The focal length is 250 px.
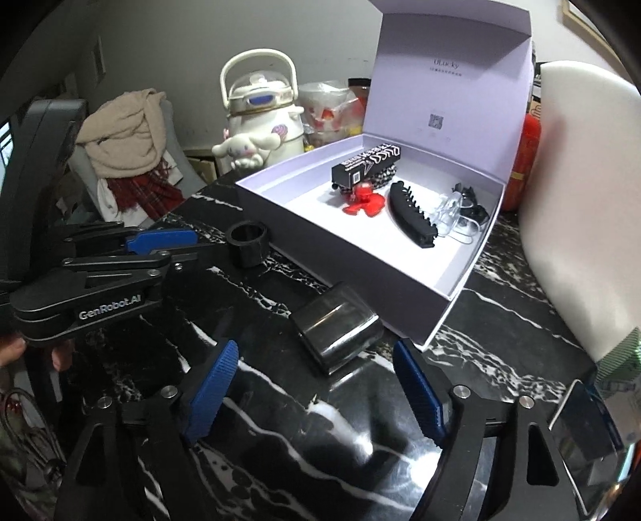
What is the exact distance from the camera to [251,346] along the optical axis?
174 mm

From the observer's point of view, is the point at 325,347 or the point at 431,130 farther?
the point at 431,130

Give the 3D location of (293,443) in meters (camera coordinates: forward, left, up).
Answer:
(0.125, 0.014, -0.104)

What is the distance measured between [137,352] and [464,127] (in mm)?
428

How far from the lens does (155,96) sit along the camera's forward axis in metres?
0.587

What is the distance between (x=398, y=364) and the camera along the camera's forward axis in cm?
10.8

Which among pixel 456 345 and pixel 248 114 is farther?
pixel 248 114

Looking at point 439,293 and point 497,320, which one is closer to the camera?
point 439,293

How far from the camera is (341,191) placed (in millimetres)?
299

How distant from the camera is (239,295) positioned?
0.208 meters

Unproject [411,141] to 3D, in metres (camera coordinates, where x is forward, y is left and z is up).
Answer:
(0.285, -0.130, 0.181)

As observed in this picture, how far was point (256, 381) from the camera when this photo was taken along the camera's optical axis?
0.509 feet

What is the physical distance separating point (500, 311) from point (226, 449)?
0.794 feet

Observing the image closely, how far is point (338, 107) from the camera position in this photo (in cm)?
33.8

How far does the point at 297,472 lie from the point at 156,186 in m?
0.919

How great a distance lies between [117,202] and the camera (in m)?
0.599

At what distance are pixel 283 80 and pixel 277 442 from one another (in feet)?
1.194

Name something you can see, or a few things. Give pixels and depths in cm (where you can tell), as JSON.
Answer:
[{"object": "beige cloth", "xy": [120, 132]}, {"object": "dark glossy cup", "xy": [337, 333], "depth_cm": 14.0}, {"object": "red plaid scarf", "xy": [144, 188], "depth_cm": 67.1}]
